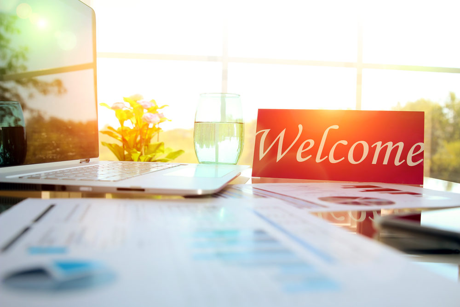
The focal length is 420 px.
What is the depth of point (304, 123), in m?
0.651
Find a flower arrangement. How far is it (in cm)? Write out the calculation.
Pixel: (138, 131)
Edges: (119, 102), (157, 161)
Size in pixels = sqrt((157 - 119)^2 + (161 - 102)^2) = 70 px
Physical size: about 16.7 cm
Distance from the camera = focal length * physical size / size in pixels = 420 * 16.7 / 70 = 100.2 cm
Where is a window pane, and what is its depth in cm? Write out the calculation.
Pixel: (291, 87)
Edges: (228, 85), (355, 89)
Size in pixels = sqrt((355 - 228)^2 + (89 - 85)^2) = 127 px
Physical size: about 76.9 cm
Distance from the camera = focal length * physical size / size in pixels = 420 * 76.9 / 127 = 254.3 cm
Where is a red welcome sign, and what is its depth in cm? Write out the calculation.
Pixel: (339, 145)
Edges: (255, 143), (422, 147)
Size in pixels = sqrt((422 - 255)^2 + (147 - 143)^2) = 167 px
Physical size: about 25.2 cm
Distance from the camera = focal length * physical size / size in pixels = 420 * 25.2 / 167 = 63.4 cm
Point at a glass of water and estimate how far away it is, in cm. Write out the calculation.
Pixel: (219, 129)
Edges: (218, 163), (220, 93)
Size in pixels = sqrt((220 - 218)^2 + (163 - 93)^2) = 70 px
Physical size: about 11.5 cm
Distance from the camera = focal length * physical size / size in pixels = 420 * 11.5 / 70 = 69.0 cm
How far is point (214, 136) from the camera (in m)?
0.689
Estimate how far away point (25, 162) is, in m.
0.561
